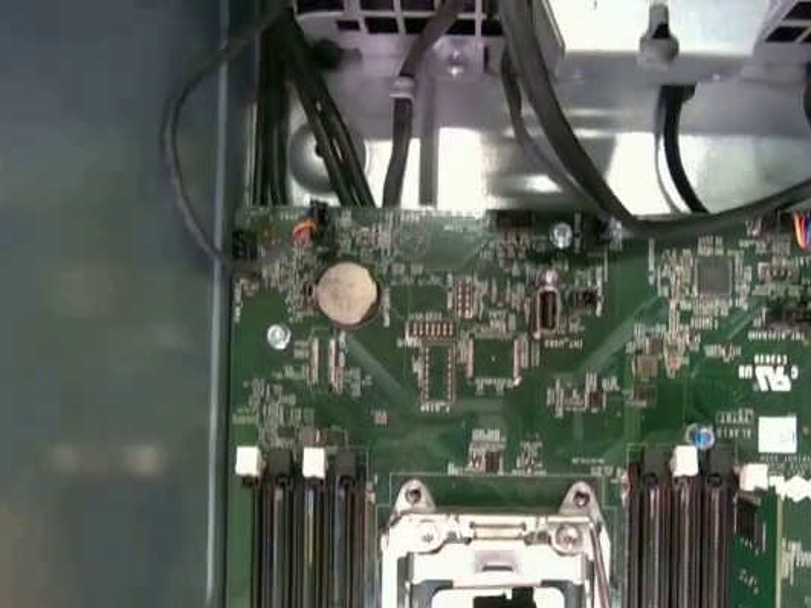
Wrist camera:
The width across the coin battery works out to 2.0 cm.
